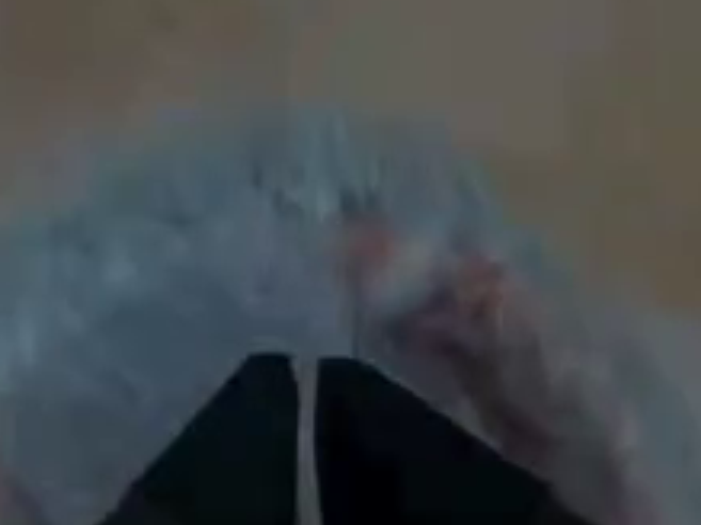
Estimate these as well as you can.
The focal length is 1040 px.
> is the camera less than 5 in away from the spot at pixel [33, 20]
No
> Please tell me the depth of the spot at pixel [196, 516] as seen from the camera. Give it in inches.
3
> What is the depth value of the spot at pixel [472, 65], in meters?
0.25
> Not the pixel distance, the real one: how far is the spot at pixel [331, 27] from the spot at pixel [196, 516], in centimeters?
18
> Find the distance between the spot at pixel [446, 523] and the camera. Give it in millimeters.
71
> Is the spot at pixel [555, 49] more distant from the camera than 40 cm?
No
